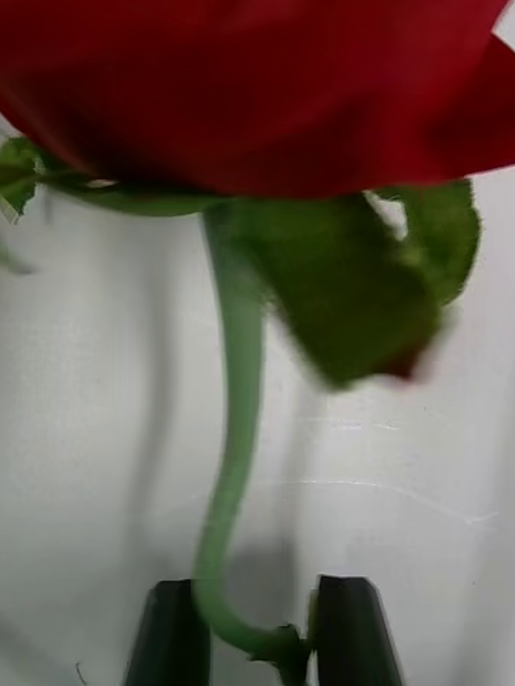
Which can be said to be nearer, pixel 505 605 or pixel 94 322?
pixel 94 322

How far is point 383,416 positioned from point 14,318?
0.07 m

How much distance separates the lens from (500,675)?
138 mm

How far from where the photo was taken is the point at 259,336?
0.10 metres

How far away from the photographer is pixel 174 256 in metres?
0.10

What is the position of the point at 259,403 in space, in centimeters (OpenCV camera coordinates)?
(0.0, 1.1, 10.6)

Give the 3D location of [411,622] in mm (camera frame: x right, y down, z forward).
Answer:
(35, 63, 128)

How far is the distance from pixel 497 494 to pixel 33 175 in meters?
0.11

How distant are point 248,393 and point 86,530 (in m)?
0.04

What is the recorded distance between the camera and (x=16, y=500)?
10.3 centimetres

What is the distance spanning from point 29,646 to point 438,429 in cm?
9.2

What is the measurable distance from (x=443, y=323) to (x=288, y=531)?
52 mm

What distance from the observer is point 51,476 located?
0.10 meters

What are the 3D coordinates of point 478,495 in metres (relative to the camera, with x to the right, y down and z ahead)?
(0.048, 0.033, 0.122)

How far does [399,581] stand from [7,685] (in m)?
0.08

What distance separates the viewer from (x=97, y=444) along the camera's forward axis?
0.10 meters

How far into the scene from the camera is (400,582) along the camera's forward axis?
4.91 inches

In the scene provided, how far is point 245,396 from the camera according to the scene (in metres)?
0.10

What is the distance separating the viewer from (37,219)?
0.09 m
